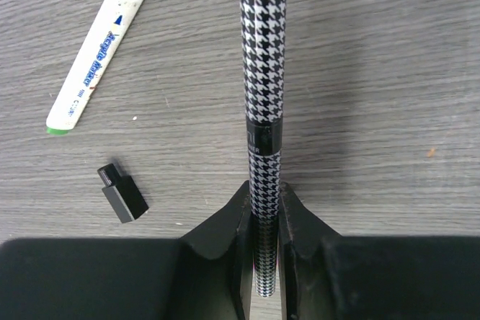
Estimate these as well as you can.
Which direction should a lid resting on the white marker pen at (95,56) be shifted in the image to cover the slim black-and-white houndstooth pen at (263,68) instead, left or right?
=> right
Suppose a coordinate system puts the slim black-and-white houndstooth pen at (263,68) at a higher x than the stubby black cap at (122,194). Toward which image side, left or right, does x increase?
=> right
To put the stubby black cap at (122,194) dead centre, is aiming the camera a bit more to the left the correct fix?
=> yes
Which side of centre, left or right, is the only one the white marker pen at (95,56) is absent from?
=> right
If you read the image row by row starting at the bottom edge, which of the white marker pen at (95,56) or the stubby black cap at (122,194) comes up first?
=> the stubby black cap
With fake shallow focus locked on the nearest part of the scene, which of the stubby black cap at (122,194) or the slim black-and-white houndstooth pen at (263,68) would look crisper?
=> the slim black-and-white houndstooth pen
